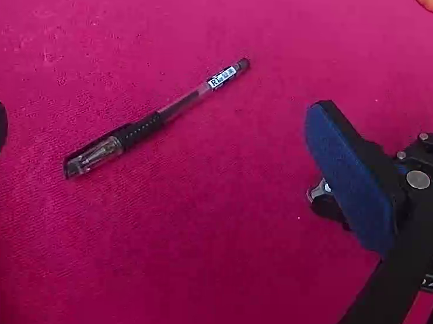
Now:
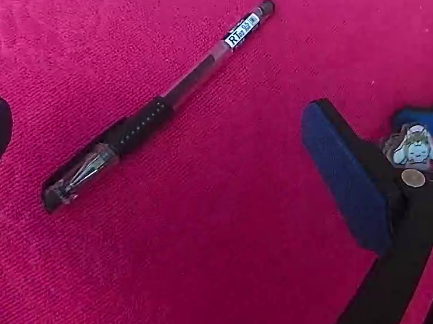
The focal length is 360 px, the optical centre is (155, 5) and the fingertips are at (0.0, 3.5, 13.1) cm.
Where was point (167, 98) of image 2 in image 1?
[161, 114]
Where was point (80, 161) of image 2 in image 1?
[94, 146]
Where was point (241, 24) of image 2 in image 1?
[221, 73]
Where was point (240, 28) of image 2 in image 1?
[220, 75]
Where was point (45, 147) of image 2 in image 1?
[68, 134]
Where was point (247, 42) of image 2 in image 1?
[225, 86]
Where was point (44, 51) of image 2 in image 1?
[76, 68]
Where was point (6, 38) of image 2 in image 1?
[48, 53]
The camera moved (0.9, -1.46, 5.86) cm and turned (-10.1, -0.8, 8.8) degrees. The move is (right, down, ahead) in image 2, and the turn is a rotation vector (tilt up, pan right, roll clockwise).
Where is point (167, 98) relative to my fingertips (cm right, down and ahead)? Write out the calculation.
Match in image 1: (161, 114)
Lens distortion: small
Without the rotation = (161, 114) rotated by (10.1, 0.8, -8.8) degrees = (177, 45)
Disparity in y = 45 − 98 = -53 px
Pixels from centre = 45 − 5 = 40 px
Depth = (focal length × move down − pixels from centre × move ahead) ÷ disparity = (360 × (-1.46) − 40 × 5.86) ÷ (-53) = (-525.6 − 234.4) ÷ (-53) = -760 ÷ (-53) = 14.3 cm
Right of the camera = (x − centre x) × depth ÷ focal length = (167 − 155) × 14.3 ÷ 360 = 0.5 cm
Down from the camera = (y − centre y) × depth ÷ focal length = (98 − 5) × 14.3 ÷ 360 = 3.7 cm
From the fingertips = (right, down, depth) − fingertips = (0.5, 3.7, 14.3) − (0.0, 3.5, 13.1) = (0.5, 0.2, 1.2) cm
Would closing now pinch that exact spot? maybe
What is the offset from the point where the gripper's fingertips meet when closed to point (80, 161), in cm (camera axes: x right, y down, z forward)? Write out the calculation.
Match in image 1: (94, 146)
Lens distortion: significant, but it mostly cancels in the depth
Without the rotation = (94, 146) rotated by (10.1, 0.8, -8.8) degrees = (119, 84)
Disparity in y = 84 − 161 = -77 px
Pixels from centre = 84 − 5 = 79 px
Depth = (focal length × move down − pixels from centre × move ahead) ÷ disparity = (360 × (-1.46) − 79 × 5.86) ÷ (-77) = (-525.6 − 462.94) ÷ (-77) = -988.54 ÷ (-77) = 12.8 cm
Right of the camera ≈ -2.9 cm
Down from the camera ≈ 6.0 cm
From the fingertips = (right, down, depth) − fingertips = (-2.9, 6.0, 12.8) − (0.0, 3.5, 13.1) = (-2.9, 2.5, -0.3) cm
Would closing now pinch that exact spot? no
